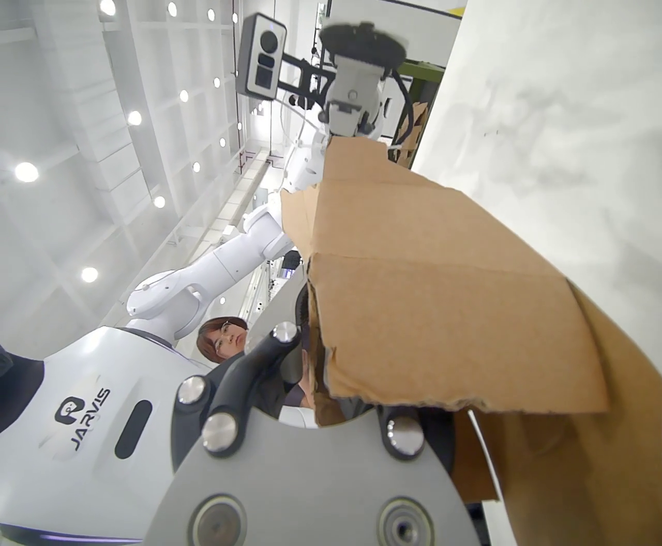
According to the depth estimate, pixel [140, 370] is 14 inches from the camera.
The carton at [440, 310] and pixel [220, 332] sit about 42 inches from each other.
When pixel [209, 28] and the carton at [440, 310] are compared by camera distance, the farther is pixel [209, 28].
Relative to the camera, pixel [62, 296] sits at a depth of 139 inches.
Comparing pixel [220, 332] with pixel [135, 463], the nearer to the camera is pixel [135, 463].
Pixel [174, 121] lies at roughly 192 inches from the camera.
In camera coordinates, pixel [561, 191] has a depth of 7 inches.
